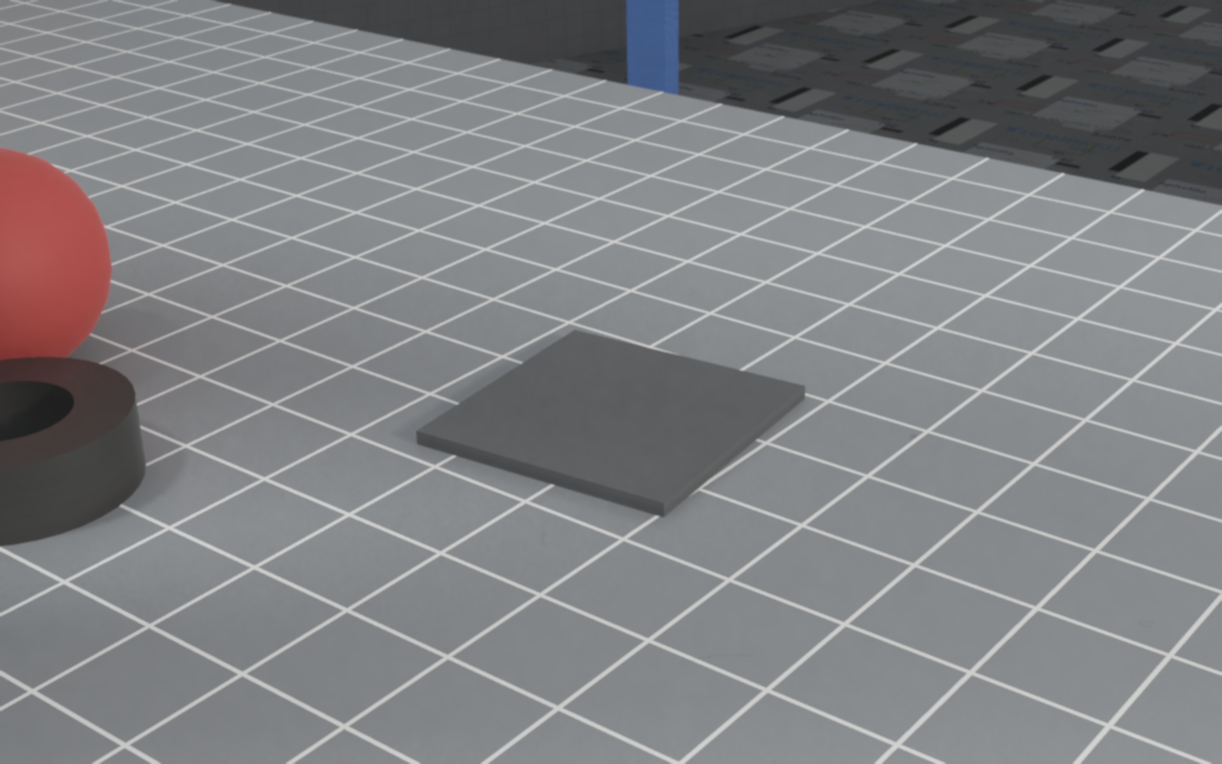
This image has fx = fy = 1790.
depth check: the point at (x=957, y=26) vs the point at (x=550, y=372), which is farther
point at (x=957, y=26)
Tell me the distance between the camera and the point at (x=614, y=424). Report lengths in mm. Just the number.
436
depth from camera for the tile at (x=614, y=420)
Report lengths in mm. Just the number.
437
